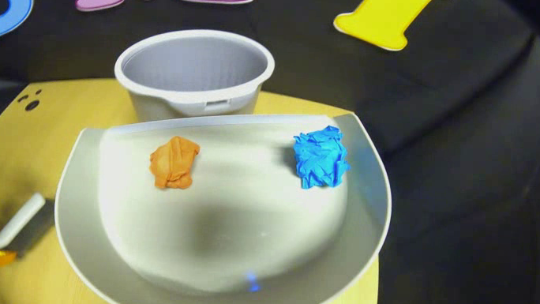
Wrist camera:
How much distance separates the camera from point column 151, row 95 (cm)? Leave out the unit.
25.6
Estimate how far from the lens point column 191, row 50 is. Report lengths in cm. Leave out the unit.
41.8
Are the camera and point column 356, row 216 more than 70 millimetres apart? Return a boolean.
True
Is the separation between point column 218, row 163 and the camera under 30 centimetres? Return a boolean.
True
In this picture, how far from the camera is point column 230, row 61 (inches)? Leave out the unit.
17.1
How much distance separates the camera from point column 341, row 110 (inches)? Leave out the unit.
26.5
